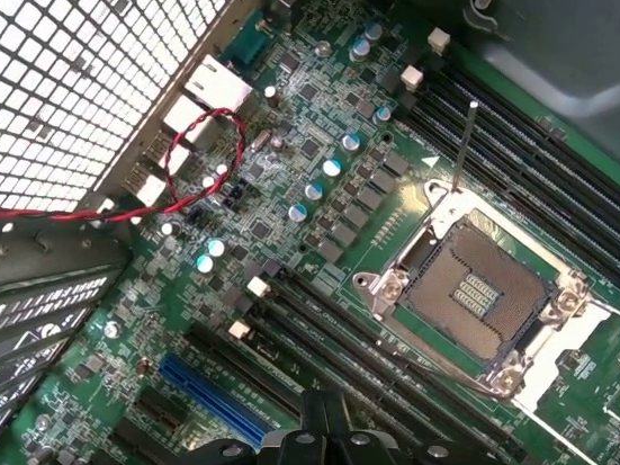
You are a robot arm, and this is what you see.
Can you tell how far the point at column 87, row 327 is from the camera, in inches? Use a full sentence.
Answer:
From the viewpoint of this photo, the point at column 87, row 327 is 8.4 inches away.
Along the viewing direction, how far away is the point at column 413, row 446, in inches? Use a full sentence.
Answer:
In camera coordinates, the point at column 413, row 446 has a depth of 8.5 inches.
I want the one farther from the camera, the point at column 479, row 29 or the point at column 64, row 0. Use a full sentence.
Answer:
Between the point at column 479, row 29 and the point at column 64, row 0, the object deeper in the scene is the point at column 479, row 29.
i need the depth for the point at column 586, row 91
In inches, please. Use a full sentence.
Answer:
In camera coordinates, the point at column 586, row 91 has a depth of 7.8 inches.
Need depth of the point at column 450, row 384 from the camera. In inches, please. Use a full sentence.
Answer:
Seen from the camera, the point at column 450, row 384 lies at a depth of 8.6 inches.
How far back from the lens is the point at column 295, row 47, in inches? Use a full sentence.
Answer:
Measured from the camera, the point at column 295, row 47 is 8.5 inches away.
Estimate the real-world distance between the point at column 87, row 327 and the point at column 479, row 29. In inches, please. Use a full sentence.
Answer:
The distance separating the point at column 87, row 327 and the point at column 479, row 29 is roughly 9.1 inches.
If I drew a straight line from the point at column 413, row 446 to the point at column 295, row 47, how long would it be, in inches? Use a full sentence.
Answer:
The point at column 413, row 446 and the point at column 295, row 47 sit about 7.9 inches from each other.
